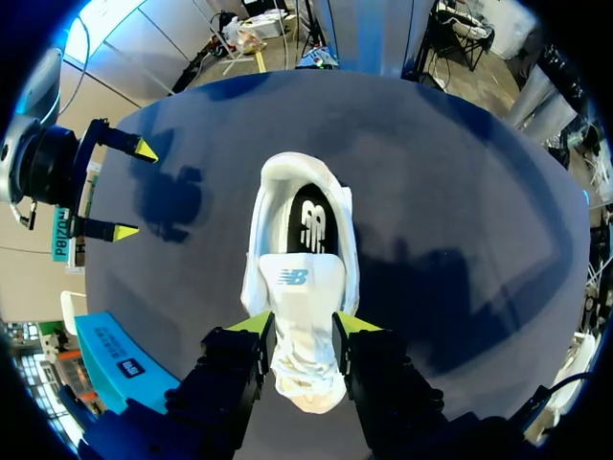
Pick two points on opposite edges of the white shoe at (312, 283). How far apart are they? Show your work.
Real span ≈ 9.3 cm
Opposite edges: (245, 274), (357, 290)
Apparent span = √((357 - 245)² + (290 - 274)²) = 113 px
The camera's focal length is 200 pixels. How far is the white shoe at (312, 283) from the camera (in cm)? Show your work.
Depth = focal length · real span / apparent span = 200 · 9.3 / 113 = 16.5 cm
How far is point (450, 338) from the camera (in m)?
0.20
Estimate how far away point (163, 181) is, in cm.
32.0
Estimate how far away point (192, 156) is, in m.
0.31
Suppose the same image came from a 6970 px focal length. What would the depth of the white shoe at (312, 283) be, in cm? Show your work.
Depth = focal length · real span / apparent span = 6970 · 9.3 / 113 = 573.6 cm
